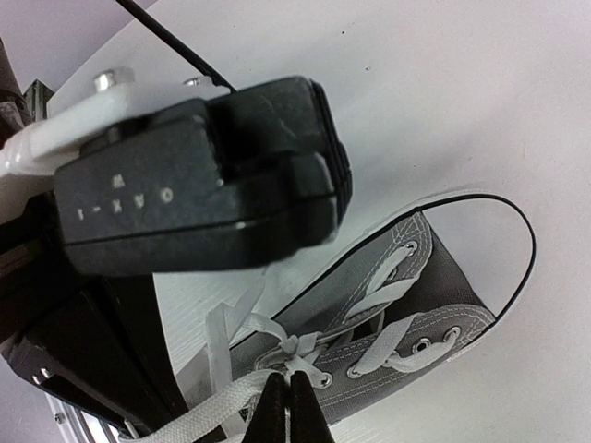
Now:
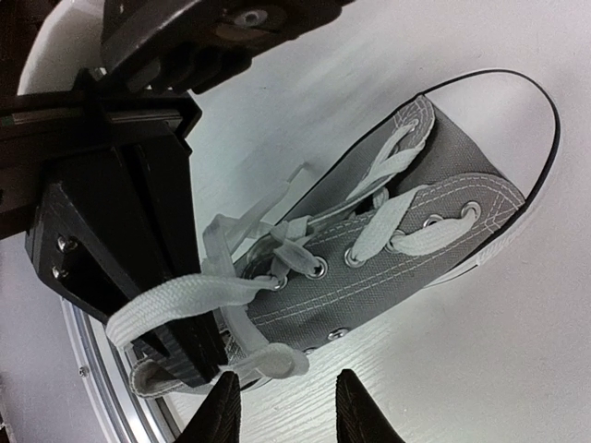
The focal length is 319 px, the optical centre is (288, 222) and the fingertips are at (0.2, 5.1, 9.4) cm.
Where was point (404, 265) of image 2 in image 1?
[394, 375]
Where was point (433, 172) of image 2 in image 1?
[426, 299]
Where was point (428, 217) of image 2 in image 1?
[419, 340]
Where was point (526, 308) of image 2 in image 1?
[482, 390]
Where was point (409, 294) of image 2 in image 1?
[393, 392]
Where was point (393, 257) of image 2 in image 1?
[386, 370]
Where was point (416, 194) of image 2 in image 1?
[412, 322]
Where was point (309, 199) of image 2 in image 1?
[307, 300]
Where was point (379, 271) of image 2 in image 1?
[373, 380]
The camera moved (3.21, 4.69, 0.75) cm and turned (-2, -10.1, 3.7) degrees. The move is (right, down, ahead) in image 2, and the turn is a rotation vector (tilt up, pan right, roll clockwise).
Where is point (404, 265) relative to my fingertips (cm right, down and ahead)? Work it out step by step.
In image 1: (394, 375)
Lens distortion: too large to triangulate
Estimated depth ≈ 11.6 cm
Right of the camera ≈ 4.4 cm
Down from the camera ≈ 1.7 cm
Offset = (right, down, depth) − fingertips = (4.4, 1.7, 11.6) − (0.2, 5.1, 9.4) = (4.2, -3.4, 2.2) cm
Between the fingers? no
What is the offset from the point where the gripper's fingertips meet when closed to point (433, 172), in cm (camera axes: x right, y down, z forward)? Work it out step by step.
In image 1: (426, 299)
Lens distortion: too large to triangulate
Estimated depth ≈ 11.7 cm
Right of the camera ≈ 5.8 cm
Down from the camera ≈ -2.0 cm
Offset = (right, down, depth) − fingertips = (5.8, -2.0, 11.7) − (0.2, 5.1, 9.4) = (5.6, -7.1, 2.3) cm
Between the fingers? no
